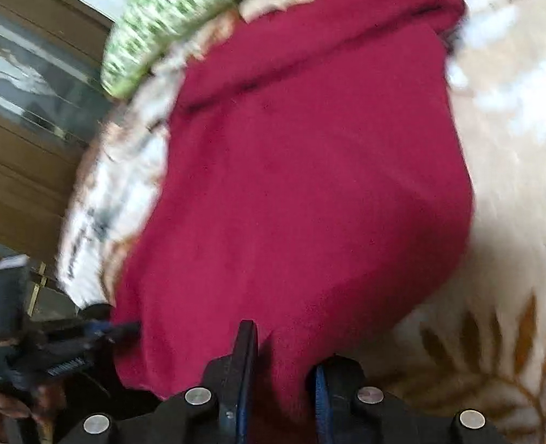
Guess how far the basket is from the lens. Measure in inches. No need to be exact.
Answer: can't see any basket
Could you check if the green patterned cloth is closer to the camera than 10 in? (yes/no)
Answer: no
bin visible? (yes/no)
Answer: no
